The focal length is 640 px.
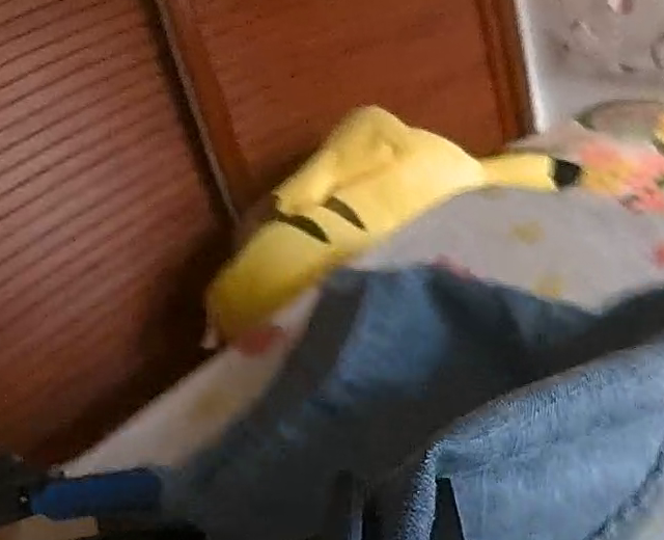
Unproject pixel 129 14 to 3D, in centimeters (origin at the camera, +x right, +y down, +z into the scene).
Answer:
(-27.8, -34.8, 78.9)

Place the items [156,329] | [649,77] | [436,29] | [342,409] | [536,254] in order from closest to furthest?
1. [342,409]
2. [536,254]
3. [156,329]
4. [436,29]
5. [649,77]

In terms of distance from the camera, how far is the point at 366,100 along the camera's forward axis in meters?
1.051

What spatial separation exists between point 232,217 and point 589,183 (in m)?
0.592

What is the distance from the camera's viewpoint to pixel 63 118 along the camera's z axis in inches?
30.00

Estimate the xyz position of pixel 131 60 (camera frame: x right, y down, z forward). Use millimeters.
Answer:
(-274, -285, 807)

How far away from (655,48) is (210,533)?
2139 mm

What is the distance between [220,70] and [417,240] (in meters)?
0.501

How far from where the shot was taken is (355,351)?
0.997 ft

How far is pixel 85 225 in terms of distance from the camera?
0.812m

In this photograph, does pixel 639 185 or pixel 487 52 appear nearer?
pixel 639 185

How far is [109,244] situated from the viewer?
0.842 metres

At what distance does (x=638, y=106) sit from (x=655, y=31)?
784 millimetres

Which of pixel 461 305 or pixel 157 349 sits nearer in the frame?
pixel 461 305

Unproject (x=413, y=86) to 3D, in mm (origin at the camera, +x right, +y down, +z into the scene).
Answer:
(143, -333, 1119)

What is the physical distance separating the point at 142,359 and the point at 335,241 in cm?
38.7

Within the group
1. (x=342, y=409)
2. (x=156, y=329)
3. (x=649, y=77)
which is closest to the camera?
(x=342, y=409)

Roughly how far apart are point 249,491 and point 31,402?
663mm

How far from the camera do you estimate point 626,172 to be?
3.433ft

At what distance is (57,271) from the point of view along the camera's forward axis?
79.7 cm

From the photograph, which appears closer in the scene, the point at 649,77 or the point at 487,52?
the point at 487,52

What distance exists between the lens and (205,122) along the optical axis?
85.6cm

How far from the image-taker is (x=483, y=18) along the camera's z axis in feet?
4.013
